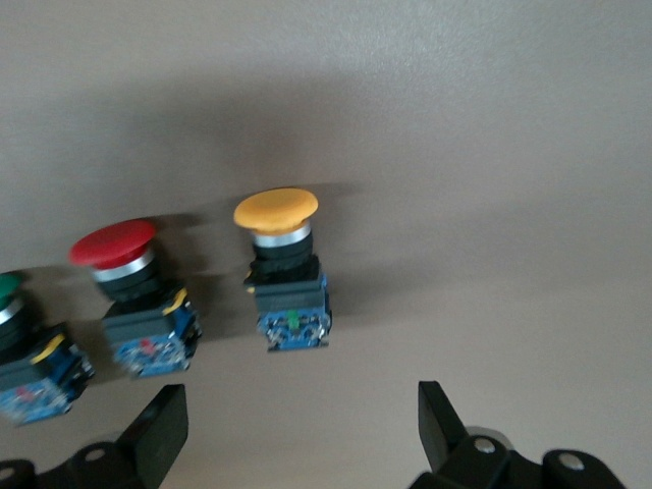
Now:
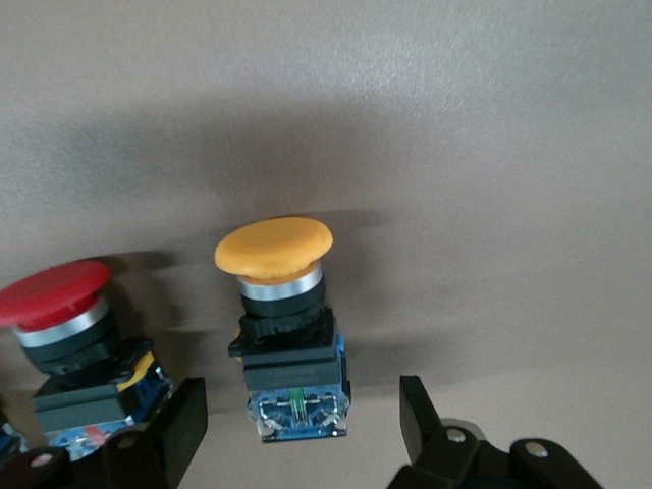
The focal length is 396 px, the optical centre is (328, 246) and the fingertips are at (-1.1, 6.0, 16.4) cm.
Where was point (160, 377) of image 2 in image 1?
[189, 310]
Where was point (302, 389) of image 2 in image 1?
[296, 311]
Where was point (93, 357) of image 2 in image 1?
[146, 288]
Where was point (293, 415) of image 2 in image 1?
[290, 330]
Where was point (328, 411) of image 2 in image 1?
[315, 327]
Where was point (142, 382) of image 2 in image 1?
[179, 309]
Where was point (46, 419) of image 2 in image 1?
[112, 333]
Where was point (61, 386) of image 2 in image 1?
[122, 310]
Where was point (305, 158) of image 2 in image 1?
[300, 135]
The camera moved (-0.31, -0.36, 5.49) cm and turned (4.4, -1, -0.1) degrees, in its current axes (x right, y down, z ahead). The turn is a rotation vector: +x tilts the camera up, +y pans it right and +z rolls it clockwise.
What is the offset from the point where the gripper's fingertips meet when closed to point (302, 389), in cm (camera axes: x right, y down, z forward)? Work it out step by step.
In image 1: (296, 311)
Lens distortion: small
With the camera's turn undone = (296, 311) rotated by (-4.4, 1, 0.1) degrees = (302, 343)
Parallax in y = 343 - 389 = -46 px
Pixels from centre = 343 - 246 = 97 px
Depth = (focal length * move down - pixels from centre * move ahead) / parallax = (396 * (-0.36) - 97 * 5.49) / (-46) = (-142.56 - 532.53) / (-46) = -675.09 / (-46) = 14.7 cm
Right of the camera = (x - centre x) * depth / focal length = (302 - 328) * 14.7 / 396 = -1.0 cm
Down from the camera = (y - centre y) * depth / focal length = (389 - 246) * 14.7 / 396 = 5.3 cm
From the fingertips = (right, down, depth) - fingertips = (-1.0, 5.3, 14.7) - (-1.1, 6.0, 16.4) = (0.1, -0.7, -1.7) cm
Between the fingers? yes
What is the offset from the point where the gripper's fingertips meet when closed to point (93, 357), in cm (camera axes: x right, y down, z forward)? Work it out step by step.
In image 1: (146, 288)
Lens distortion: small
With the camera's turn undone = (146, 288) rotated by (-4.4, 1, 0.1) degrees = (152, 318)
Parallax in x = 152 - 93 = 59 px
Pixels from centre = 152 - 328 = -176 px
Depth = (focal length * move right - pixels from centre * move ahead) / parallax = (396 * (-0.31) - (-176) * 5.49) / 59 = (-122.76 - (-966.24)) / 59 = 843.48 / 59 = 14.3 cm
Right of the camera = (x - centre x) * depth / focal length = (93 - 328) * 14.3 / 396 = -8.5 cm
Down from the camera = (y - centre y) * depth / focal length = (357 - 246) * 14.3 / 396 = 4.0 cm
From the fingertips = (right, down, depth) - fingertips = (-8.5, 4.0, 14.3) - (-1.1, 6.0, 16.4) = (-7.4, -2.0, -2.1) cm
Between the fingers? no
